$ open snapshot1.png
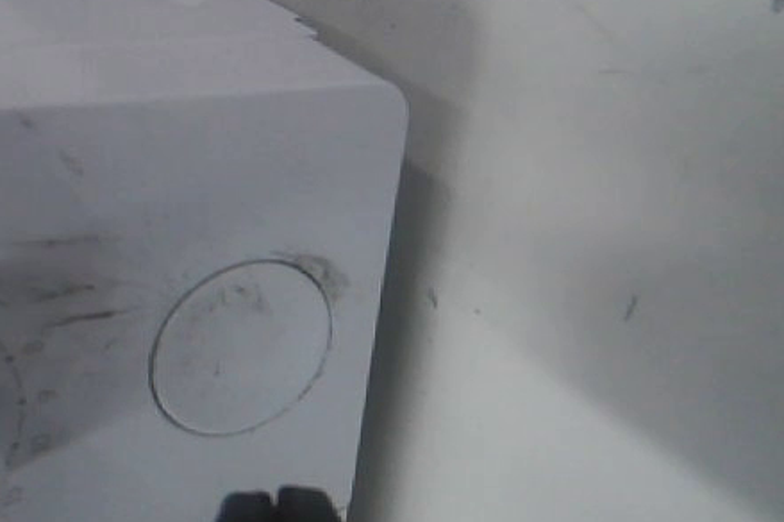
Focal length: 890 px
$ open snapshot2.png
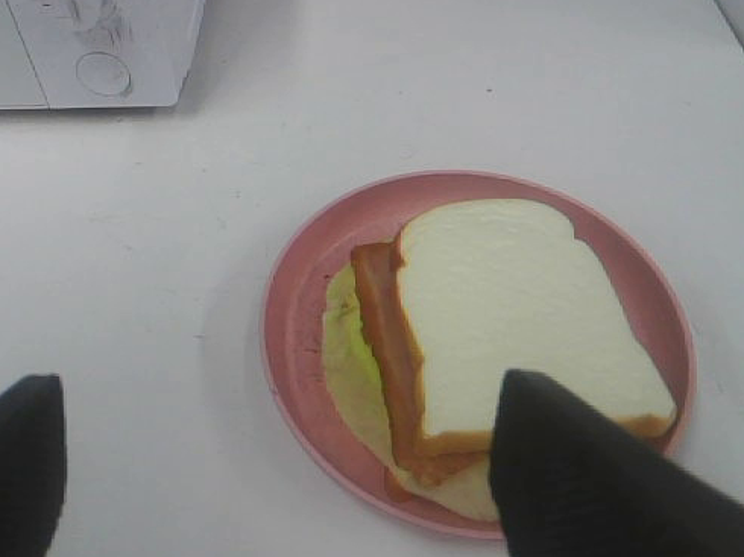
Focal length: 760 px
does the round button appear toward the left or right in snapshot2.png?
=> left
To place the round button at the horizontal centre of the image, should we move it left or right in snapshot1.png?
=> right
